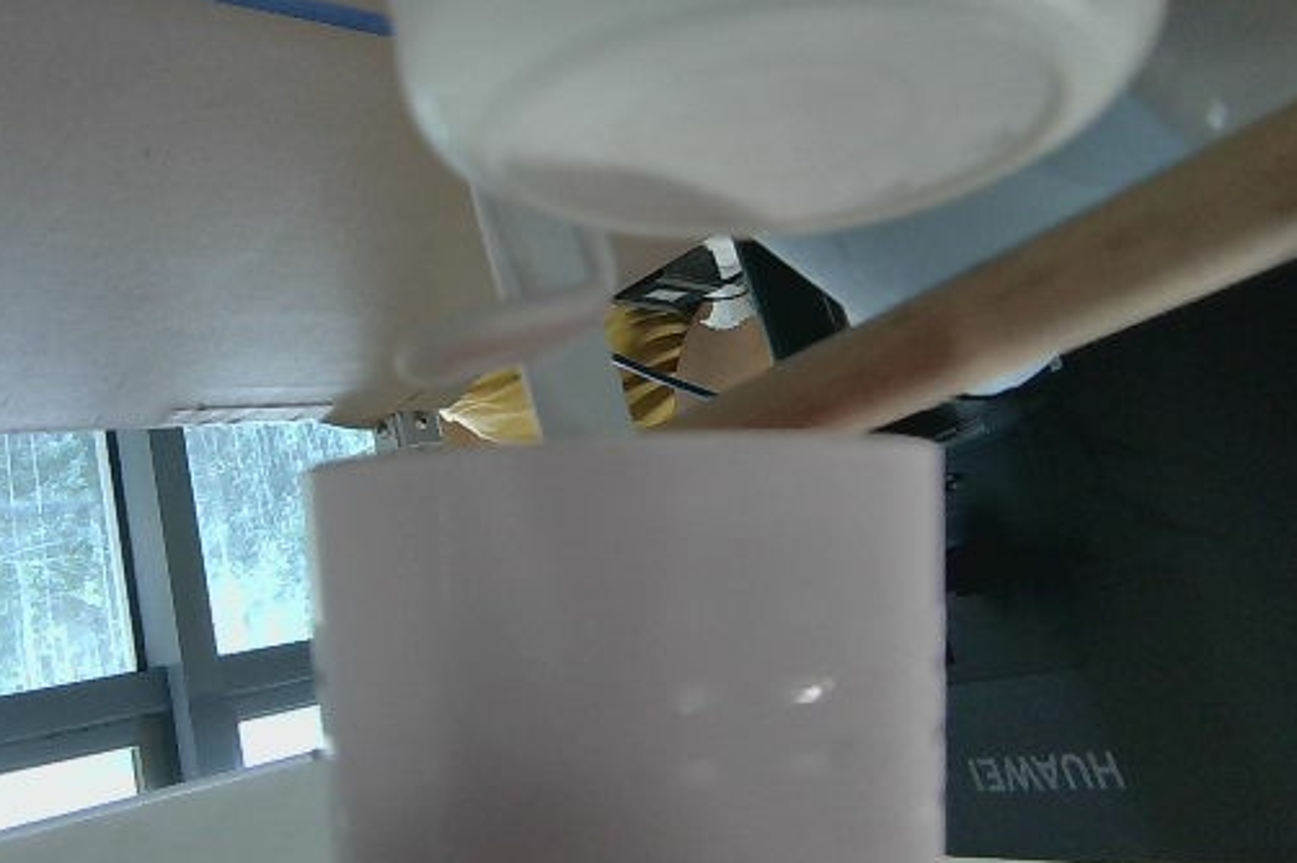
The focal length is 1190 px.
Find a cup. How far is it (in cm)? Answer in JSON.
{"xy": [634, 680], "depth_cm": 9.1}
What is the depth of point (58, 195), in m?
0.410
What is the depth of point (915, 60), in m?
0.083
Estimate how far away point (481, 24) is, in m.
0.082
